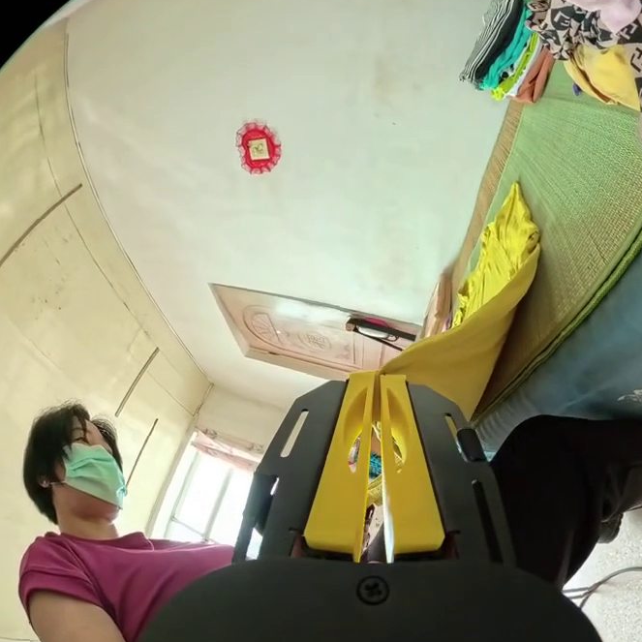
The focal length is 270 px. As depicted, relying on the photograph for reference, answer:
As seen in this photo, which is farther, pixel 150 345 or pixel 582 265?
pixel 150 345

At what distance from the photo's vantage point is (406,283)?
4.804ft

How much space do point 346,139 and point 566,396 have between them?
120.0 cm

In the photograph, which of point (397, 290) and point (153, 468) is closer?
point (397, 290)

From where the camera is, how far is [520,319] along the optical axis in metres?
0.367

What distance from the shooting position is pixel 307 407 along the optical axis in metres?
0.095

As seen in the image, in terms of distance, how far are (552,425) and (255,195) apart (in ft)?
5.127

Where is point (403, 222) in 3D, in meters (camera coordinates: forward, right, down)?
(1.221, 0.368, -0.477)

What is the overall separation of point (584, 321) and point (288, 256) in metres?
1.570

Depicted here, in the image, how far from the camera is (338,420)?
0.088m

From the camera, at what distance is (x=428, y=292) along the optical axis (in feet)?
4.714

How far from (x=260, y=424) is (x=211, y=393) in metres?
0.904

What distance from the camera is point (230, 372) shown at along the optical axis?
127.34 inches

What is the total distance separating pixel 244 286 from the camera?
2.003 metres

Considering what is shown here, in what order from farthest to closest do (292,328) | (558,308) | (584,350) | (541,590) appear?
1. (292,328)
2. (558,308)
3. (584,350)
4. (541,590)

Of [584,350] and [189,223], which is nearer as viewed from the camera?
[584,350]

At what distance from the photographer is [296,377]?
8.958ft

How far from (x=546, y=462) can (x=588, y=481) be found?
54 millimetres

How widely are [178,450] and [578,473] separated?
4.076 metres

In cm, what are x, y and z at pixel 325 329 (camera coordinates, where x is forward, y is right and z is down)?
(209.4, 3.6, 6.4)

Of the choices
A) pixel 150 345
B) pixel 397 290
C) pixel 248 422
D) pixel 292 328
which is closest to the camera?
pixel 397 290

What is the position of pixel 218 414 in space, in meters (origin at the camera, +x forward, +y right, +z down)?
(3.438, -1.434, 1.201)

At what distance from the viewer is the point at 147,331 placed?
260.8cm
